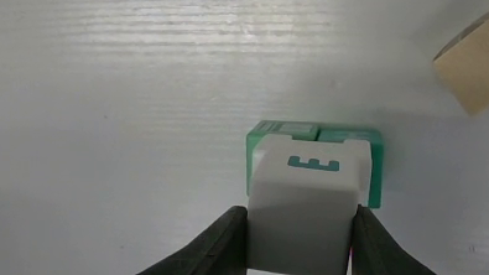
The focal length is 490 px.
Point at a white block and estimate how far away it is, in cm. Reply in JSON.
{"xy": [306, 205], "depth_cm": 13.5}
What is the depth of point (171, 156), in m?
0.25
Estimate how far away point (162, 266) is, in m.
0.10
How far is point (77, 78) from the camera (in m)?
0.24
